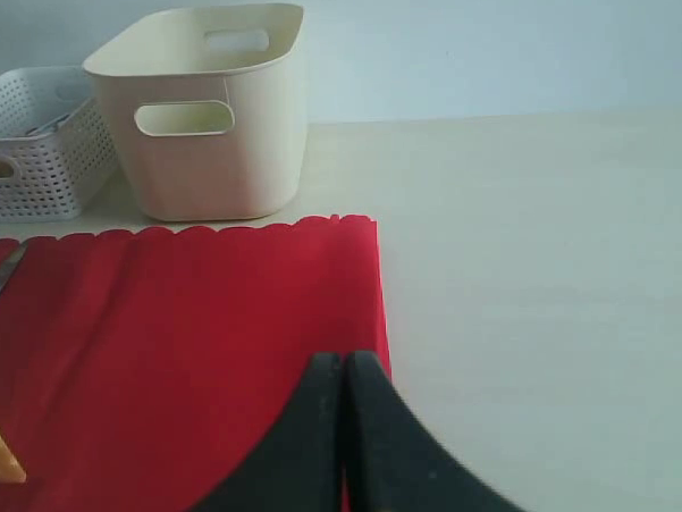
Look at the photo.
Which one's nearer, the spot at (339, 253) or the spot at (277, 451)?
spot at (277, 451)
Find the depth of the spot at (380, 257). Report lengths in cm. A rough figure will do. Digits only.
46
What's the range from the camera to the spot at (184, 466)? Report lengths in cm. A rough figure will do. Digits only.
31
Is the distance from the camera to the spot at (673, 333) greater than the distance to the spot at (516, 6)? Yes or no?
No.
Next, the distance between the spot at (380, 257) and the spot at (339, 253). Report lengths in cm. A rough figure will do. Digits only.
4
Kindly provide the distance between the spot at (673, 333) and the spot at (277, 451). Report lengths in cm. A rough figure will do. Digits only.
38
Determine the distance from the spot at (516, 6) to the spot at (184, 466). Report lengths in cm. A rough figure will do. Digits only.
56
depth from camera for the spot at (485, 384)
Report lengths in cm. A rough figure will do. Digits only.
35
